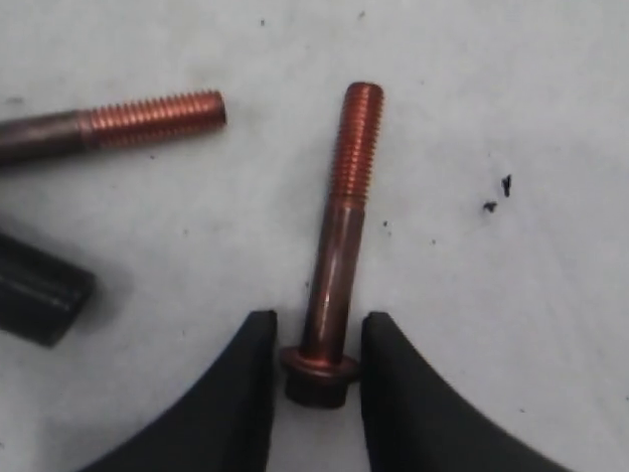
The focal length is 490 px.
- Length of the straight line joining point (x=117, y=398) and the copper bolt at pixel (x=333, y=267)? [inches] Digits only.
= 2.2
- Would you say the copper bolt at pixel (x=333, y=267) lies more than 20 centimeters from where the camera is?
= nope
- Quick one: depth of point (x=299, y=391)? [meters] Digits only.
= 0.107
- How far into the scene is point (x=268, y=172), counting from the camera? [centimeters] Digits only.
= 10.8
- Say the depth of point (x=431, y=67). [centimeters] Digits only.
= 11.0
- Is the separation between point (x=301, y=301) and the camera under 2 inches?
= nope
